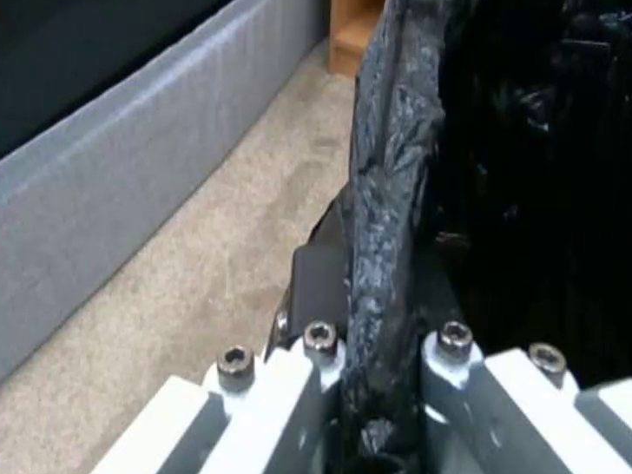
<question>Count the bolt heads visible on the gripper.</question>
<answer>Four bolt heads</answer>
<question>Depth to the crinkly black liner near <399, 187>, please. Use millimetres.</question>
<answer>106</answer>
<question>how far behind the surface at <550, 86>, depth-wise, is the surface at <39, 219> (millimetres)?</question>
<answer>335</answer>
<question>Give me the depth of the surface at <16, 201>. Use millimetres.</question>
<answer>478</answer>
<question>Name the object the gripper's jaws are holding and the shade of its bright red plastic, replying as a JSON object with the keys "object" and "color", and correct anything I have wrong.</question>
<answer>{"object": "crinkled plastic liner or bag", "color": "black, not bright red"}</answer>
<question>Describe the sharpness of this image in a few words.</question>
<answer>Somewhat soft and low-resolution</answer>
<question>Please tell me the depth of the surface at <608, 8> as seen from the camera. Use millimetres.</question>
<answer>157</answer>
